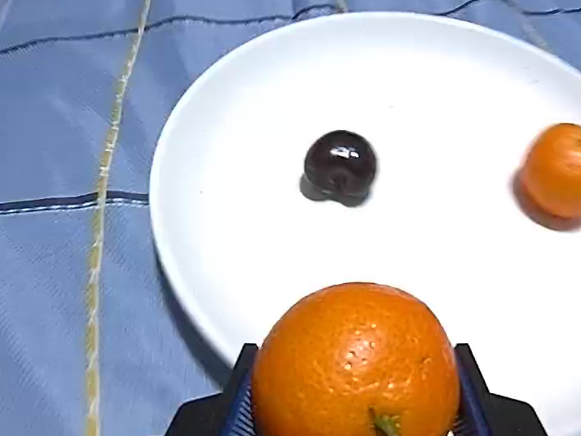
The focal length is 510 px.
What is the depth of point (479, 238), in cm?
23.4
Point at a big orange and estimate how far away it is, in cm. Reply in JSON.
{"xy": [355, 387], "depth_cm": 9.0}
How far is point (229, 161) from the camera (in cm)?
23.5
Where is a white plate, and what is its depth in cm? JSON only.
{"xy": [231, 153], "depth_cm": 23.8}
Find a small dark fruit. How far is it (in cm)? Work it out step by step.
Pixel: (338, 164)
Endpoints: (304, 159), (375, 176)
Size in pixels = √((375 − 304)² + (176 − 159)²) = 73 px
Actual size ≈ 3.3 cm
Depth = focal length × actual size ÷ size in pixels = 510 × 3.3 ÷ 73 = 23.1 cm
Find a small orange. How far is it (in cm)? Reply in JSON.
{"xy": [568, 169], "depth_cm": 21.8}
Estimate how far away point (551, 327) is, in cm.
20.8
